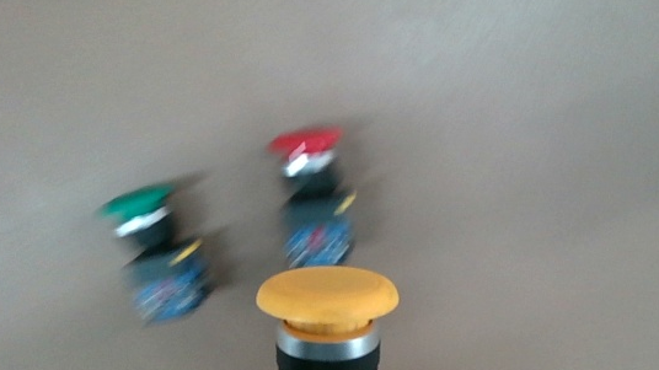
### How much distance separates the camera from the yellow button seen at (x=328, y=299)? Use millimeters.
130 millimeters

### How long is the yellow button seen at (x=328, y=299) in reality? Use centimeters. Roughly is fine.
4 centimeters

